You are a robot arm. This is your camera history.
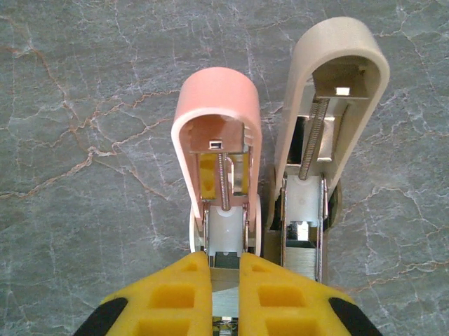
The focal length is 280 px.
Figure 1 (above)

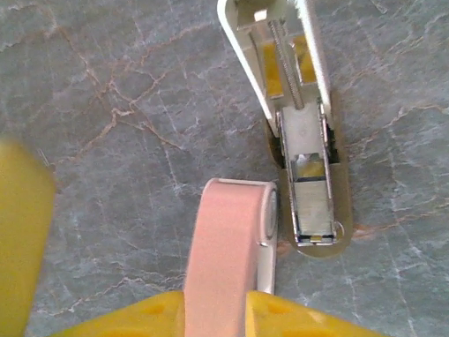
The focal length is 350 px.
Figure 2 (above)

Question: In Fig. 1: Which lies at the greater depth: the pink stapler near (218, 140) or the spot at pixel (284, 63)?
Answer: the spot at pixel (284, 63)

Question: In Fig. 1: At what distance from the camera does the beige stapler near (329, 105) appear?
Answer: roughly 84 millimetres

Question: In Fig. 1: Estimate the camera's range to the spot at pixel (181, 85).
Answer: roughly 135 millimetres

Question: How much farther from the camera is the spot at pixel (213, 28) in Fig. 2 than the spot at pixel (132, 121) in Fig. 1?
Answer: 25 millimetres

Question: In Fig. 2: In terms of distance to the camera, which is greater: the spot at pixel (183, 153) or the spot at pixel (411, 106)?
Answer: the spot at pixel (183, 153)

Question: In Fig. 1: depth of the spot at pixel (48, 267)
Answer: roughly 129 millimetres

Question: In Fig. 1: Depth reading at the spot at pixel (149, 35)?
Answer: roughly 139 millimetres

